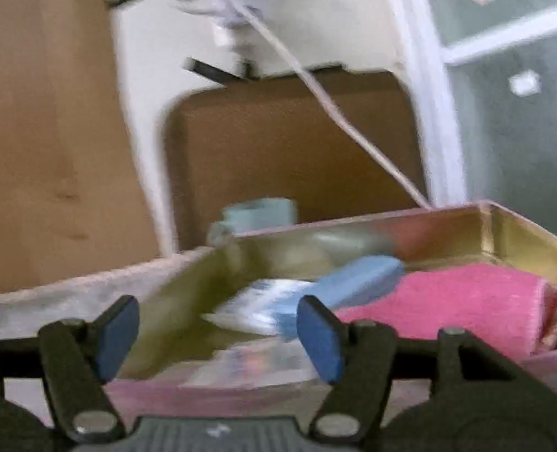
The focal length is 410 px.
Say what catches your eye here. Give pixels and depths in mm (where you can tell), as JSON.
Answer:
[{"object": "white cable", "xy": [359, 139]}, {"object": "pink cloth", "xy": [446, 300], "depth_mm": 264}, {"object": "light blue mug", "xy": [258, 217], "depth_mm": 478}, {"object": "frosted window", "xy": [556, 74]}, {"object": "blue sponge-like block", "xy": [358, 280], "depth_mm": 346}]

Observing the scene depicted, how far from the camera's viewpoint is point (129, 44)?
0.468 meters

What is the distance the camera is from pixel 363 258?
1.283 ft

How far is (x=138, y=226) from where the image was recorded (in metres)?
0.511

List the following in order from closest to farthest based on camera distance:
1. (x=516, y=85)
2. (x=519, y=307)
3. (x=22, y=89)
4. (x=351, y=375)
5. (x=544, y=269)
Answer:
(x=351, y=375)
(x=519, y=307)
(x=544, y=269)
(x=516, y=85)
(x=22, y=89)

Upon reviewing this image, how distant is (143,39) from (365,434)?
534 millimetres

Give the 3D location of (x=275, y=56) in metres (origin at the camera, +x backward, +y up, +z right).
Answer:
(-0.515, 0.229, 0.001)

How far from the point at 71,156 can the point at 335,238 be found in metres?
0.347

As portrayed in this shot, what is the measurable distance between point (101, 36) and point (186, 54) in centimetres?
11.8

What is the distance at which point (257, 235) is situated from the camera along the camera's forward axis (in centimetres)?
45.2

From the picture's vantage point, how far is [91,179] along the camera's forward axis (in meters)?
0.484

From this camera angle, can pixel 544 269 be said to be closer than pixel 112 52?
Yes

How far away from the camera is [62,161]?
1.535 ft

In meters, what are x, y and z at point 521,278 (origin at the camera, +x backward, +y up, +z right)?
(-0.213, -0.033, 0.149)

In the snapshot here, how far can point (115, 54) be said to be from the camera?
1.520 feet

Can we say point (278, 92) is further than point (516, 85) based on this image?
Yes

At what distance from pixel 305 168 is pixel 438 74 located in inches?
9.18

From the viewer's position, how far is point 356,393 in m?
0.067
